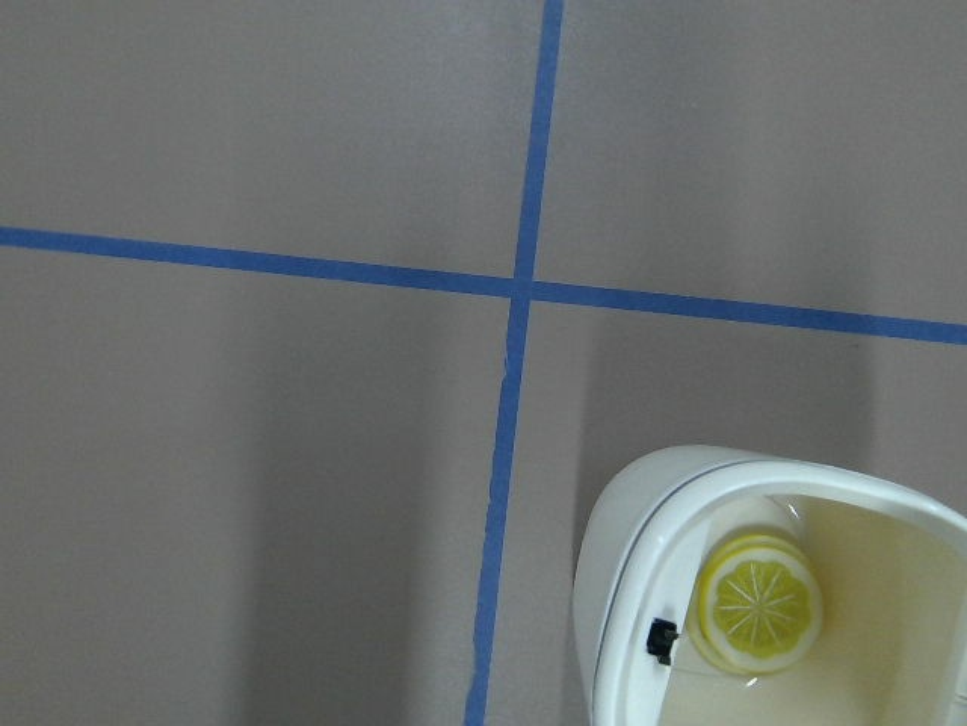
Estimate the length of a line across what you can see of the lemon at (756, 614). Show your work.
Actual size: about 6.9 cm
Opposite edges: (756, 531), (756, 675)
Size in pixels = 675 - 531 = 144 px
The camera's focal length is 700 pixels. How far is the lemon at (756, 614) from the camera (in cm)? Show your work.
Distance from the camera = focal length * actual size / size in pixels = 700 * 6.9 / 144 = 33.5 cm
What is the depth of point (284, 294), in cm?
36.4
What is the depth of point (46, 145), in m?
0.37
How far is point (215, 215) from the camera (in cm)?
36.6
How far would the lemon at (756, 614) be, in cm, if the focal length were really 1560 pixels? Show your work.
Distance from the camera = focal length * actual size / size in pixels = 1560 * 6.9 / 144 = 74.8 cm
